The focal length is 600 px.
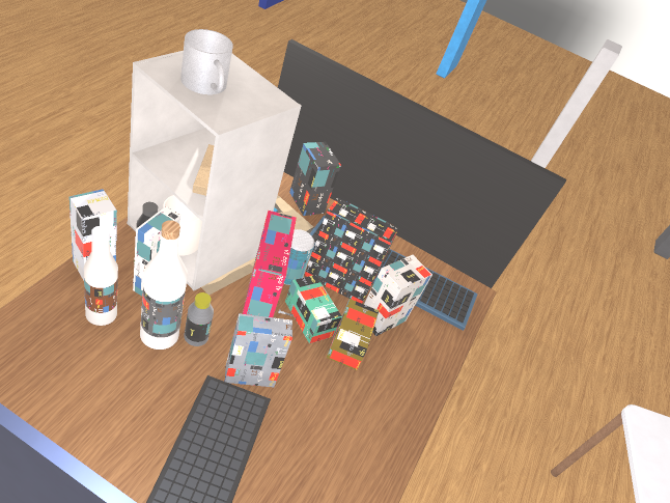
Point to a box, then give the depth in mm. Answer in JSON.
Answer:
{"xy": [314, 177], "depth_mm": 1472}

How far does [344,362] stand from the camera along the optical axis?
1.26 meters

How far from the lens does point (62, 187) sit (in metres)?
2.54

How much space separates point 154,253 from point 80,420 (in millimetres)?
333

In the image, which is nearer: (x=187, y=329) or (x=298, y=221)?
(x=187, y=329)

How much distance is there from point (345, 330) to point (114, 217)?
51.0 cm

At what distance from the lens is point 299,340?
1277mm

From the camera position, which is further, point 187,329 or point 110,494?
point 187,329

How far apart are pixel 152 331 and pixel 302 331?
0.32 m

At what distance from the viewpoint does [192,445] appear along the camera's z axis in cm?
103.4

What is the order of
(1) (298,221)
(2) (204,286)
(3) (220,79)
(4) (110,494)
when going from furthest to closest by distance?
(1) (298,221)
(2) (204,286)
(3) (220,79)
(4) (110,494)

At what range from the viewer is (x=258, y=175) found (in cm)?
119.0

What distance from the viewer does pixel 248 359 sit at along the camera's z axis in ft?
3.63

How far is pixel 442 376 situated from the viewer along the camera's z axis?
131.5cm

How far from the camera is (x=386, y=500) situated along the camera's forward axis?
108.2cm

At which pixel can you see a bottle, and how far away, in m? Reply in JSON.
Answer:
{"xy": [164, 291], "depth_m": 1.047}

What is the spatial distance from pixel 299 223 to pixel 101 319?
563 mm

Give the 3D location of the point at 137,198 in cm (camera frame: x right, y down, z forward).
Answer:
(-44.1, -11.8, 133.3)

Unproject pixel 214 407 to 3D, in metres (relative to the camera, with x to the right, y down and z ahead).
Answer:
(-0.222, 0.286, 1.097)
